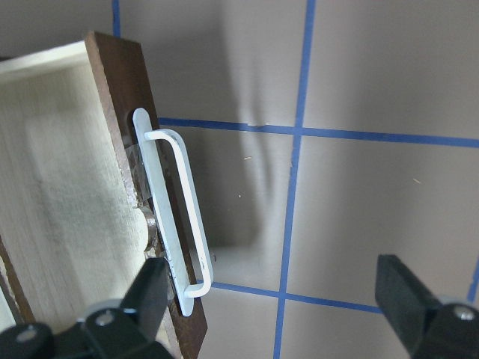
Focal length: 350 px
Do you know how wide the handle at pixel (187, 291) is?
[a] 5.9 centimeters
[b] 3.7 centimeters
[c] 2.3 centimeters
[b] 3.7 centimeters
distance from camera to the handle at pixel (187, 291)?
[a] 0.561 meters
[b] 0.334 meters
[b] 0.334 meters
